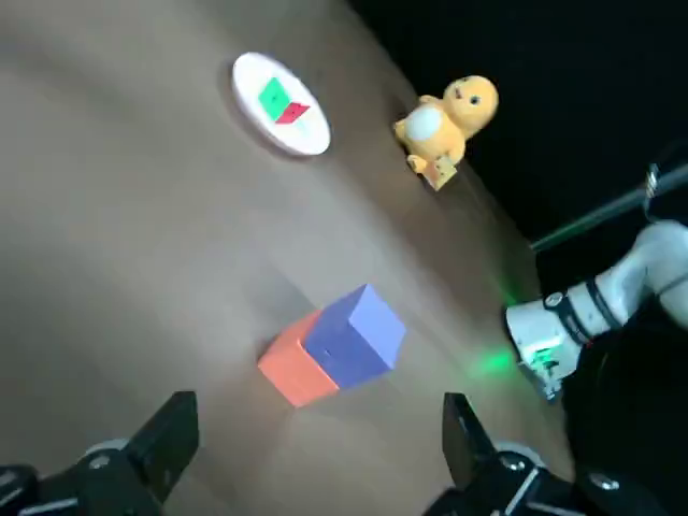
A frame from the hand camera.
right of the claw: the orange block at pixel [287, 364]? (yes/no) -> no
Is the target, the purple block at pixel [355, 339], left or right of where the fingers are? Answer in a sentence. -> For alignment with the purple block at pixel [355, 339], the direction of travel is right.
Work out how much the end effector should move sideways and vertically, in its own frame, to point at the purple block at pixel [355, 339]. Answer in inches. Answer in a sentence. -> To line the gripper up with the purple block at pixel [355, 339] in its own frame, it should move 0.5 inches right and 1.4 inches down.
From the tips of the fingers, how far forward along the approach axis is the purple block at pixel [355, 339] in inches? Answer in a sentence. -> For the fingertips to be even with the purple block at pixel [355, 339], the arm must advance 7.4 inches.
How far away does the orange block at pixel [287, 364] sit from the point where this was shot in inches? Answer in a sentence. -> Judging by eye, the orange block at pixel [287, 364] is 15.4 inches from the camera.
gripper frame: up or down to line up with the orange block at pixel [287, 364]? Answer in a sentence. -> In gripper coordinates, pointing straight at the orange block at pixel [287, 364] requires the gripper to move down.
